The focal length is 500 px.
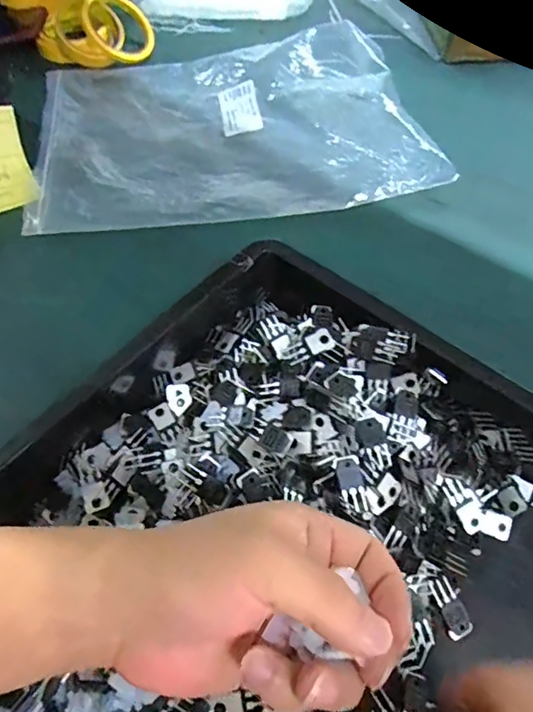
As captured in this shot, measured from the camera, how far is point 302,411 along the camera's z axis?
327mm

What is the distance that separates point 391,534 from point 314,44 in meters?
0.577

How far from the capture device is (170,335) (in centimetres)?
38.5

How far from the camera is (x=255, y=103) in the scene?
1.968 feet

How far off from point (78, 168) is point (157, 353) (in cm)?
29.0

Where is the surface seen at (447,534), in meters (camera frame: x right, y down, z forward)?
(0.121, 0.120, 0.337)

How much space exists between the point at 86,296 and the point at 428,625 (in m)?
0.439

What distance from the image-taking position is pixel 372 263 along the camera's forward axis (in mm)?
556

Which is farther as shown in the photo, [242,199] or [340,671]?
[242,199]

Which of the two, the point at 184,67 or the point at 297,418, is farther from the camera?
the point at 184,67

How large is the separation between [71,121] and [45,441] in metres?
0.429

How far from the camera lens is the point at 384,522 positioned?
1.066 feet

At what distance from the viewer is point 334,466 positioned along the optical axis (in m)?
0.317

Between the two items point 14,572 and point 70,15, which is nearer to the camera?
point 14,572

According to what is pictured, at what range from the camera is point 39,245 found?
1.649 ft

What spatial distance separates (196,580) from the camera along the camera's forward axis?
0.630 ft

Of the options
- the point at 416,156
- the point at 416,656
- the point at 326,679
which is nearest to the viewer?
the point at 326,679

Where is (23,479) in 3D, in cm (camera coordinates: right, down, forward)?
(-17.2, 8.7, 35.6)

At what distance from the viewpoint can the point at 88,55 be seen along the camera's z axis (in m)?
0.678

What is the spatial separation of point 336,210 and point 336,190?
0.111 feet

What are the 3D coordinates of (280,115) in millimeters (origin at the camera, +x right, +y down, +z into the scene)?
(16, -284, 597)

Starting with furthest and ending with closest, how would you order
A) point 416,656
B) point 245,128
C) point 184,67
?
point 184,67, point 245,128, point 416,656

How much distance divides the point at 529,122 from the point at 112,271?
595 mm
